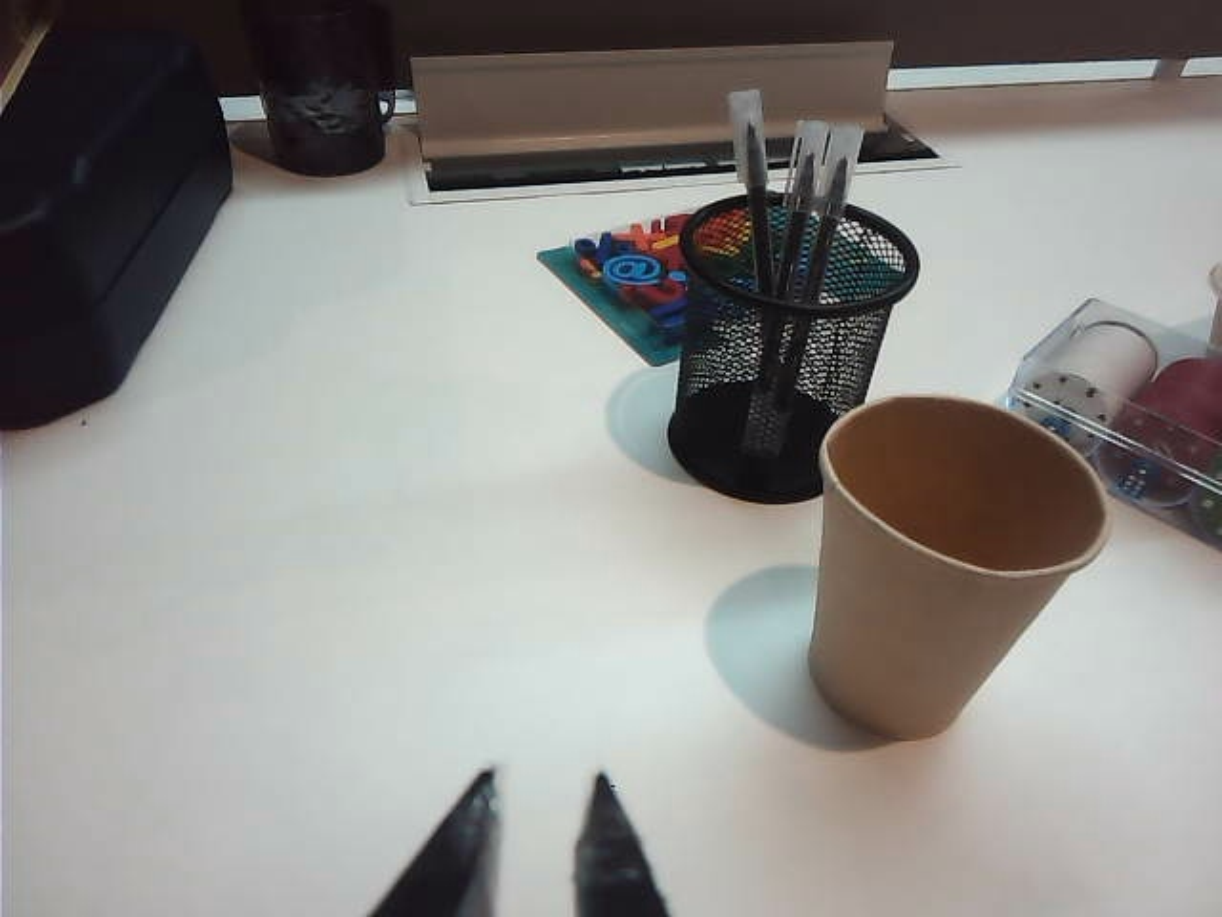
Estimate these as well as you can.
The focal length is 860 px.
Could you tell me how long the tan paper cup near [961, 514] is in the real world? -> 10.5 centimetres.
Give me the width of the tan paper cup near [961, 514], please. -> 7.1 centimetres.
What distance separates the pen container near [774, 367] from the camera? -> 32.2 centimetres.
